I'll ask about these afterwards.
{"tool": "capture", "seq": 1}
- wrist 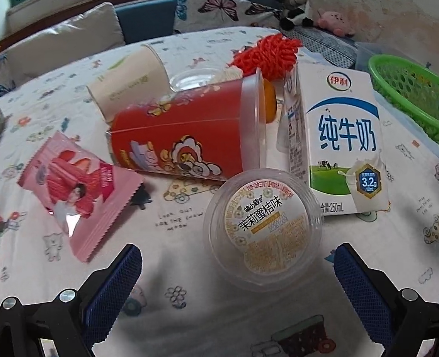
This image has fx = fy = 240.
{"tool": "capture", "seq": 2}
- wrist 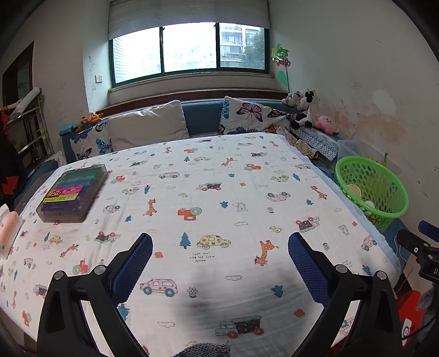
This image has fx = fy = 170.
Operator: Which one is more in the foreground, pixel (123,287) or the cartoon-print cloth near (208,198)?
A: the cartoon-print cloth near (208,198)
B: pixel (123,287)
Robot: B
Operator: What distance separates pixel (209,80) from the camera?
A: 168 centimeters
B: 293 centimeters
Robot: A
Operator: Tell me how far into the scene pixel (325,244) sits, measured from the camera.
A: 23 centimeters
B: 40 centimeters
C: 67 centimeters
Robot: A
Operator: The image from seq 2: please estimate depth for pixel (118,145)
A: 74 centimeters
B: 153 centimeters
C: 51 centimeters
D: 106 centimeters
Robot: D
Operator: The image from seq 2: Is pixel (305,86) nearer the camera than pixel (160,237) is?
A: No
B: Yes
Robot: A
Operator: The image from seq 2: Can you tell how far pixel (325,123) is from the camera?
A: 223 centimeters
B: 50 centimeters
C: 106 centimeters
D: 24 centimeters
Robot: C
